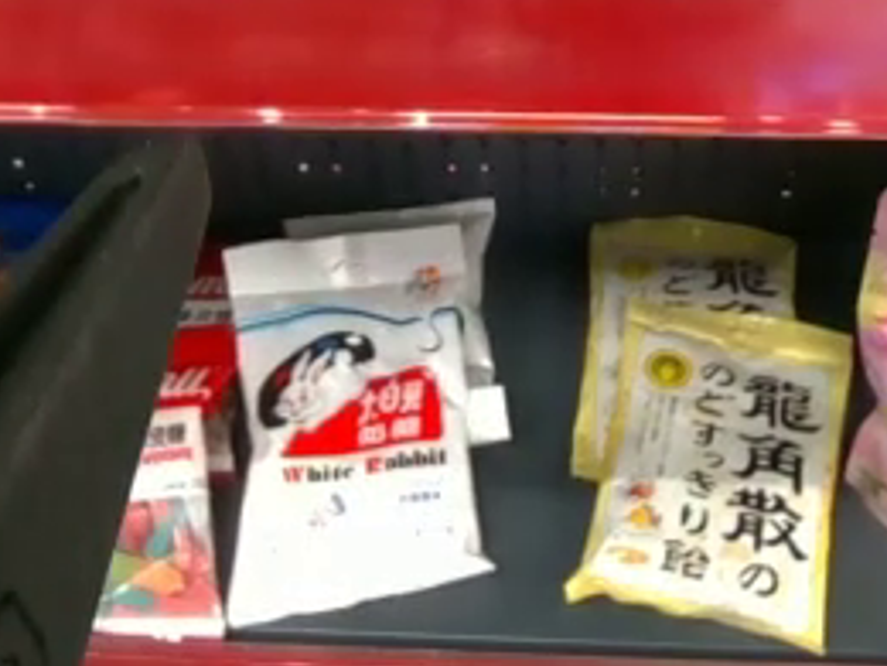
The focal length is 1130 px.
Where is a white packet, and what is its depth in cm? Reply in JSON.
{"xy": [356, 517], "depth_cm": 60.1}
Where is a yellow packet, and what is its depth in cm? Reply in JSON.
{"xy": [721, 493], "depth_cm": 60.9}
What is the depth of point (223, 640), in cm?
58.3
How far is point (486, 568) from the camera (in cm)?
59.2
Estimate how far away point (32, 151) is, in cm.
75.0
